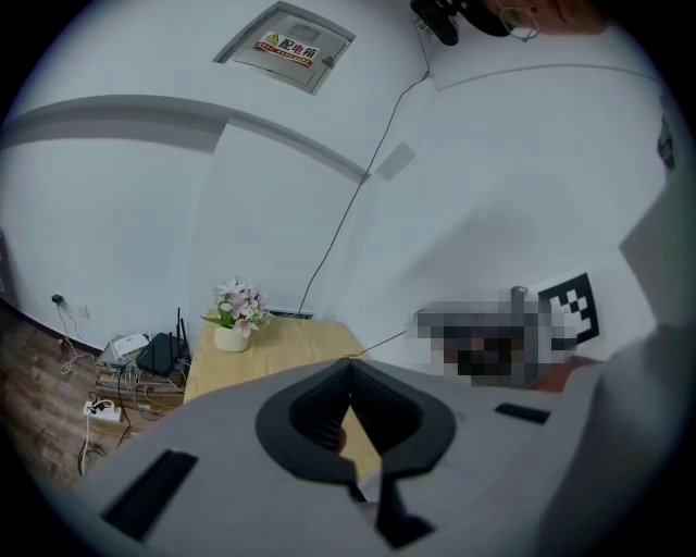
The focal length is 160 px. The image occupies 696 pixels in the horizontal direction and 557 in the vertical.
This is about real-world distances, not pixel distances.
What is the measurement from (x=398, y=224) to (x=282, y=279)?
0.586m

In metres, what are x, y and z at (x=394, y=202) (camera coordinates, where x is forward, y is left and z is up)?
(0.706, -0.215, 0.349)

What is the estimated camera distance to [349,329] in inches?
32.02

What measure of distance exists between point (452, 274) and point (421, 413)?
1.672 feet

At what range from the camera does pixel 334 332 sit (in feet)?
2.407

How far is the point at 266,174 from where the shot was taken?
1.824 feet

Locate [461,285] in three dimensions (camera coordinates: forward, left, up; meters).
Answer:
(0.432, -0.339, -0.022)

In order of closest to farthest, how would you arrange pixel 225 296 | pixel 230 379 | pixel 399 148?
pixel 230 379
pixel 225 296
pixel 399 148

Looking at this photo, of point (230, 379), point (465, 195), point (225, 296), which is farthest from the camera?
point (465, 195)

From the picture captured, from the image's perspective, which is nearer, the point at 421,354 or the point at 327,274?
the point at 421,354

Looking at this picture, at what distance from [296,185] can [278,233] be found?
0.719 ft

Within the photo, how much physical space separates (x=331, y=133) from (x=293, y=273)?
65.1 cm

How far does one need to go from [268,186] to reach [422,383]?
0.752 m

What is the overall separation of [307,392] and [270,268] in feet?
2.390

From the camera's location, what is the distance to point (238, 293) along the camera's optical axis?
0.393 meters

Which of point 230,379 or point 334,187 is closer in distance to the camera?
point 230,379

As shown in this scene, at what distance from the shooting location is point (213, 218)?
1.705ft

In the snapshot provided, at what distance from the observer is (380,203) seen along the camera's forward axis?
77.9 cm

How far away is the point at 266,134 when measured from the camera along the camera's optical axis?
48.6cm

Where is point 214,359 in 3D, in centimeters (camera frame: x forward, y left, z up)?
(34.1, 35.5, -21.8)

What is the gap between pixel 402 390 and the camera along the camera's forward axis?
0.068 m

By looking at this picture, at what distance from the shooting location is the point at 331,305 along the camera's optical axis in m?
0.901

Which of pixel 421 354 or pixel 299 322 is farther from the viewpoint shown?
pixel 299 322
